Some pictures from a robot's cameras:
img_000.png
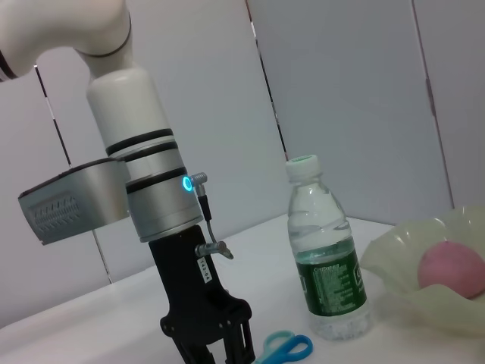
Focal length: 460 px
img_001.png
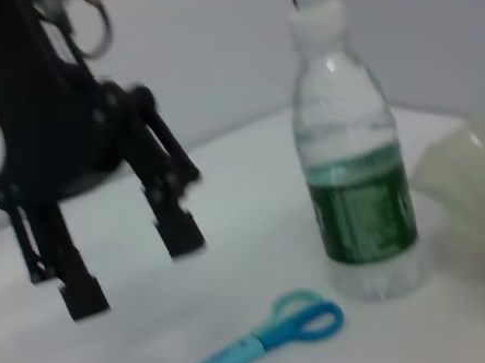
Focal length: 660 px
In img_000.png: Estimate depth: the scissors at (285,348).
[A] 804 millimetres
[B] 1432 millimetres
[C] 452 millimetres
C
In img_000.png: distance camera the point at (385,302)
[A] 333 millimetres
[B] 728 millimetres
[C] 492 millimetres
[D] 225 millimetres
C
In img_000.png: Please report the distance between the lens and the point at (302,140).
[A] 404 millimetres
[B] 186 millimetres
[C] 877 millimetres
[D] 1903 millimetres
C
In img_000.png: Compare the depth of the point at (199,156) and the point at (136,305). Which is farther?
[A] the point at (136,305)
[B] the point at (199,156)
B
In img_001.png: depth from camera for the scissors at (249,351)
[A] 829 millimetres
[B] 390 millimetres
B
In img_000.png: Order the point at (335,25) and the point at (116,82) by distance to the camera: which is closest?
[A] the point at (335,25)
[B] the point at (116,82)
B
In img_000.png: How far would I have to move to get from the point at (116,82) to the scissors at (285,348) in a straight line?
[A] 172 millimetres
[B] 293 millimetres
B
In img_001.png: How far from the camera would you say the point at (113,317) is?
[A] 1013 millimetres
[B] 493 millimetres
B
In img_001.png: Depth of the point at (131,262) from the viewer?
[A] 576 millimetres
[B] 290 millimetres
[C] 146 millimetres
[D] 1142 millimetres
A
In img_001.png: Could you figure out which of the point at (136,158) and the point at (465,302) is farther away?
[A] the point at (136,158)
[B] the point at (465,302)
B
